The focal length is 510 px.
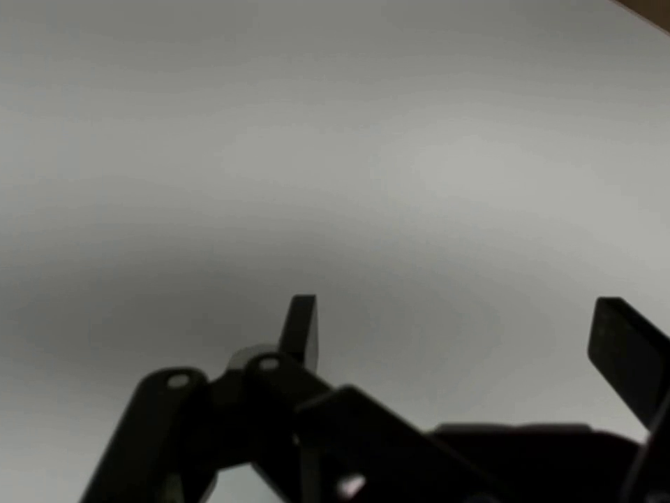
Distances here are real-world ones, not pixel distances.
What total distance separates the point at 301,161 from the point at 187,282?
0.346 feet

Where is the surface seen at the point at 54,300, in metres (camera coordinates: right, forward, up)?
(-0.172, 0.324, -0.030)

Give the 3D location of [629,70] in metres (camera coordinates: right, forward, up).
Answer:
(0.193, 0.326, 0.119)

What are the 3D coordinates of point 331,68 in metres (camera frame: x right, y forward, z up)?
(-0.002, 0.312, 0.111)

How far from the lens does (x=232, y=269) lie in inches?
13.03

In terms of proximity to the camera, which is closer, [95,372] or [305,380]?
[305,380]

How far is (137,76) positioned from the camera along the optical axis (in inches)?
11.96

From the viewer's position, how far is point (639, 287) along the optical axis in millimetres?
358

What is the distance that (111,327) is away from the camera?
331mm

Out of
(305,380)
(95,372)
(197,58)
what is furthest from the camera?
(95,372)

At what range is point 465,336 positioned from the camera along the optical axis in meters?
0.353

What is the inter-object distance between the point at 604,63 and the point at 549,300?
6.31 inches

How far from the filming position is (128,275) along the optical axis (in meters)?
0.326

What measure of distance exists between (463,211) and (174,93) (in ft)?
0.634

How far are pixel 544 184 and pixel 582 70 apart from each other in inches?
2.96

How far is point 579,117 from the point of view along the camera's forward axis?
0.330m

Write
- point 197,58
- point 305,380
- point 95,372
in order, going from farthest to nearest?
1. point 95,372
2. point 197,58
3. point 305,380

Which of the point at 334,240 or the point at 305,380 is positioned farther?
the point at 334,240

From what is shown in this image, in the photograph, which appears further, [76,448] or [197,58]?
[76,448]

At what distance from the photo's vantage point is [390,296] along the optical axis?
0.343 metres

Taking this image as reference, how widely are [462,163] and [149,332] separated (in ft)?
0.752

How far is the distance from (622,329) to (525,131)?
22.1cm

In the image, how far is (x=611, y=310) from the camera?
5.64 inches
